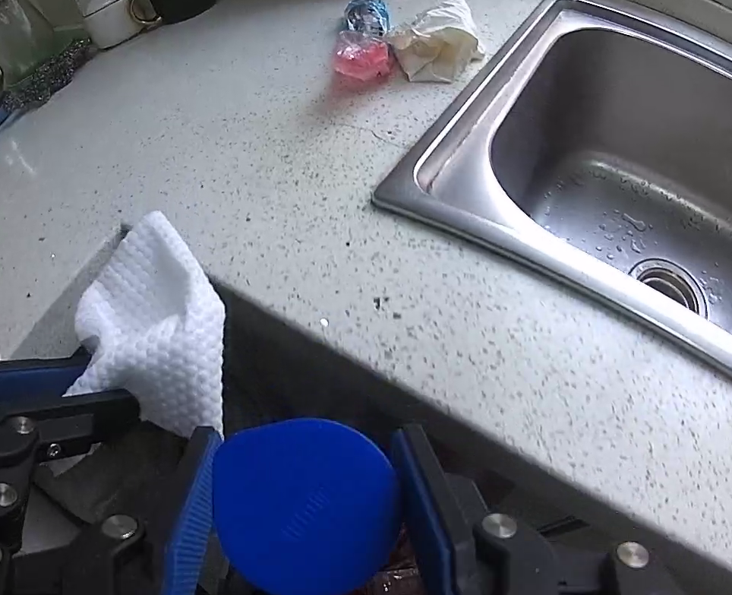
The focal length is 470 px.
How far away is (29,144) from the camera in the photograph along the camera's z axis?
385 millimetres

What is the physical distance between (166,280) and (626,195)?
1.734 feet

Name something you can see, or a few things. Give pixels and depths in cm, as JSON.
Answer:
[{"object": "round blue cap", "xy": [306, 518], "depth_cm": 9.5}]

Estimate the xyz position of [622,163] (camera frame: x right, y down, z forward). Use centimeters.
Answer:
(32.0, -16.5, 49.1)

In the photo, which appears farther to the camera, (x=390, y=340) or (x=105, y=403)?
(x=390, y=340)

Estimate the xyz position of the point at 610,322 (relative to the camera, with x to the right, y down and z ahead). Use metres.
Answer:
(0.118, 0.011, 0.200)

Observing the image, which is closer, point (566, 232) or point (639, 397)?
point (639, 397)

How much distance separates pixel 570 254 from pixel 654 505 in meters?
0.128

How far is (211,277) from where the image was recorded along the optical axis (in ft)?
0.803

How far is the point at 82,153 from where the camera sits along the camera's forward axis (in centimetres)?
34.6

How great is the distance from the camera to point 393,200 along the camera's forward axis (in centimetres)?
24.9

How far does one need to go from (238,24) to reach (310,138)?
0.887ft

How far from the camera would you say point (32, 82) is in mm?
427

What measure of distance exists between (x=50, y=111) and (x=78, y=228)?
26.9 cm

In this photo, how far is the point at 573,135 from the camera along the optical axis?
48.4 cm

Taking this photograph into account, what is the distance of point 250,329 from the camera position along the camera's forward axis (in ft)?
0.832

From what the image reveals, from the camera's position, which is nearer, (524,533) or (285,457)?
(524,533)

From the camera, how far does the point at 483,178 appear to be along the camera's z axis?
0.859 ft
